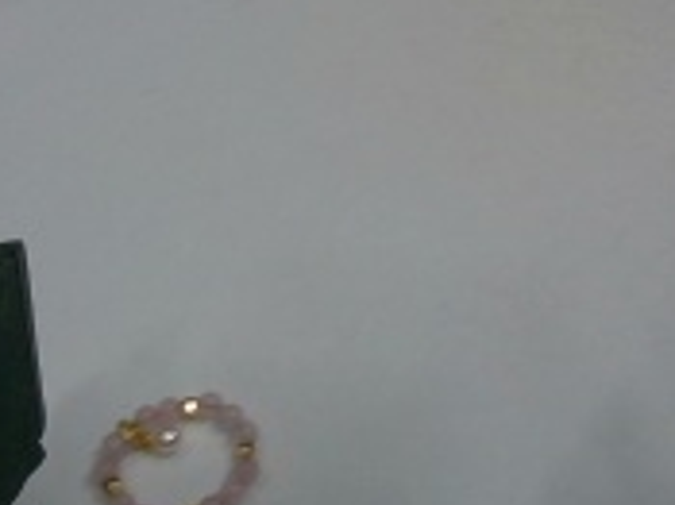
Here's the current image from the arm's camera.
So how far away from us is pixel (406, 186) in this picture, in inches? 7.8 in
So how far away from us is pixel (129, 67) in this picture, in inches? 8.9 in
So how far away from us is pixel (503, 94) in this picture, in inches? 8.8 in
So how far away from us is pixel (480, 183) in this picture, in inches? 7.9 in
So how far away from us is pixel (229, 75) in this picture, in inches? 8.8 in
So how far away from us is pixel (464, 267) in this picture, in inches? 7.2 in
